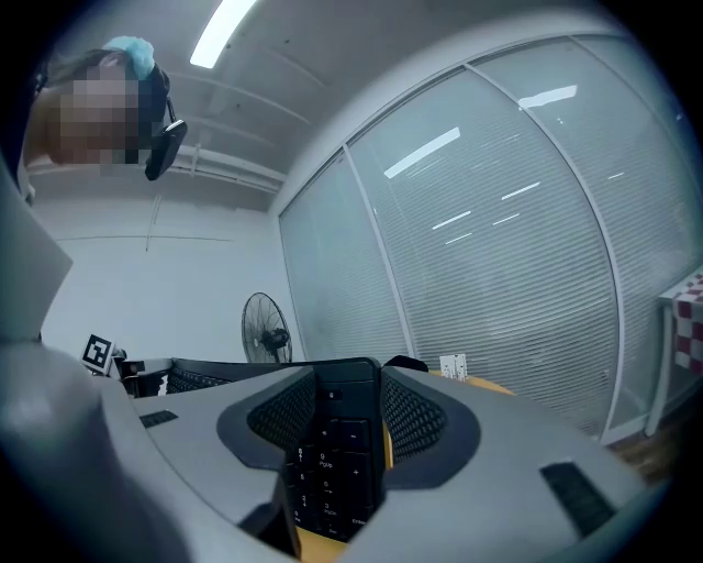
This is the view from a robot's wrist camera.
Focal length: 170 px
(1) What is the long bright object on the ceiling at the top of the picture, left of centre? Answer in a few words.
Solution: A ceiling light.
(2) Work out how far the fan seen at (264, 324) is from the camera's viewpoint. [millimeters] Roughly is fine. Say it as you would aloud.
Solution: one thousand one hundred fifty-nine millimetres
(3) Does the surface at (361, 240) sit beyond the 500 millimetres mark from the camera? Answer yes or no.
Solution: yes
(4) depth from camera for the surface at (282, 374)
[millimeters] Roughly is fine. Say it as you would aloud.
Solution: eighty-six millimetres
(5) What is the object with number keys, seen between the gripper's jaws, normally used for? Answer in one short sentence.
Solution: It is used for typing numbers and text into a computer.
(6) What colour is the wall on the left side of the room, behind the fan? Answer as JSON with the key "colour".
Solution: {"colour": "white"}
